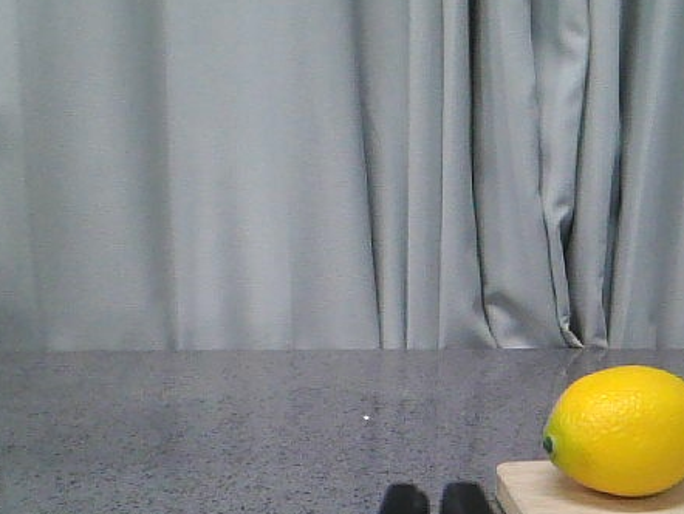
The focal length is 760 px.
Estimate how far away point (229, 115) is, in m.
0.714
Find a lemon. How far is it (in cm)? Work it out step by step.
Position in the image: (629, 428)
Opposite edges: (626, 366), (626, 496)
Apparent size = 496 - 366 = 130 px
Real size ~ 6.5 cm
Depth = focal length * real size / apparent size = 760 * 6.5 / 130 = 38.0 cm
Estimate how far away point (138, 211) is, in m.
0.707
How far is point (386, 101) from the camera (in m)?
0.724
